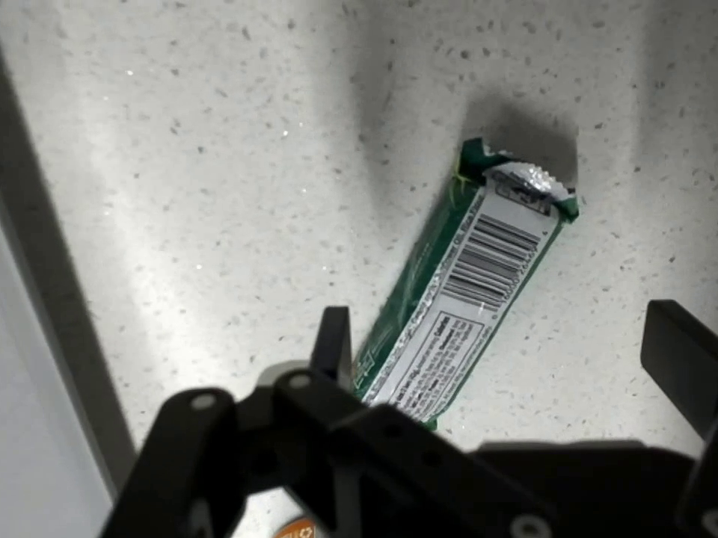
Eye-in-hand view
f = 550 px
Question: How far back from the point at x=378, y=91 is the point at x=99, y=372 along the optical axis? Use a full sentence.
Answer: Relative to the camera, the point at x=99, y=372 is deeper than the point at x=378, y=91 by 1.5 inches.

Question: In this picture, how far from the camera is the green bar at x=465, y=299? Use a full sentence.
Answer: The picture puts the green bar at x=465, y=299 at a depth of 7.6 inches.

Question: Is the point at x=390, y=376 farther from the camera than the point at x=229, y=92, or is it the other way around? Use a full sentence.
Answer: When the point at x=390, y=376 and the point at x=229, y=92 are compared by camera distance, the farther is the point at x=390, y=376.

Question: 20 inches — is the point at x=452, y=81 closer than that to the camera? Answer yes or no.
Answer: yes

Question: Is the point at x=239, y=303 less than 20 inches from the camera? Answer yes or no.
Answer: yes

